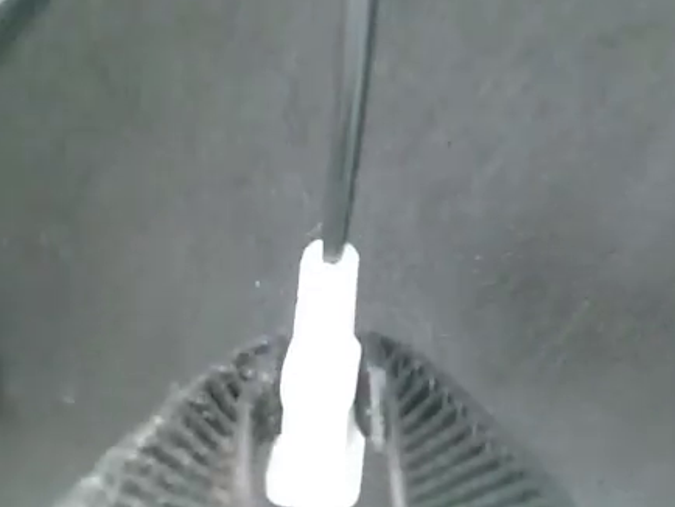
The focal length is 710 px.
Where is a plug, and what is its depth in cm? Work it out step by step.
Location: (319, 367)
Endpoints: (281, 387), (355, 397)
Apparent span = √((355 − 281)² + (397 − 387)²) = 75 px
Real span ≈ 1.3 cm
Distance = focal length × real span ÷ apparent span = 710 × 1.3 ÷ 75 = 12.3 cm
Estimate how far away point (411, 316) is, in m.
0.185
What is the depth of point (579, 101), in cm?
17.0
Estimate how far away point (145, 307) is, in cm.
18.5
